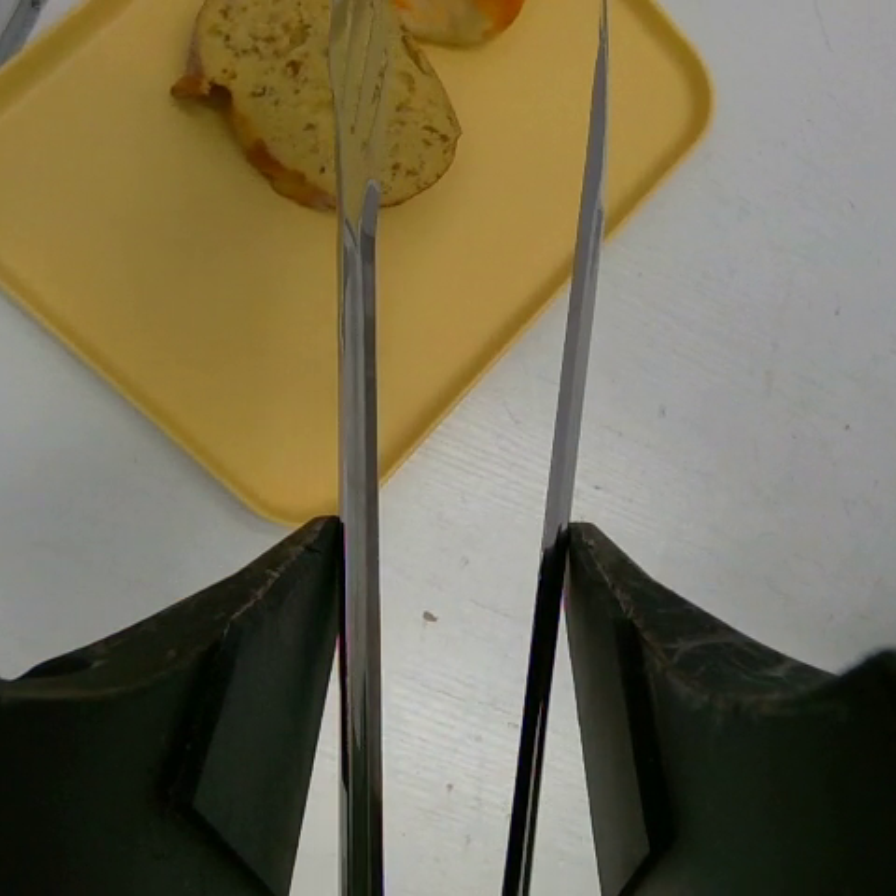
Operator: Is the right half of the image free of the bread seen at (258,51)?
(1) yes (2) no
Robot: (1) yes
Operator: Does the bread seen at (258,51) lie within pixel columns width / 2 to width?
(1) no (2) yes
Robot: (1) no
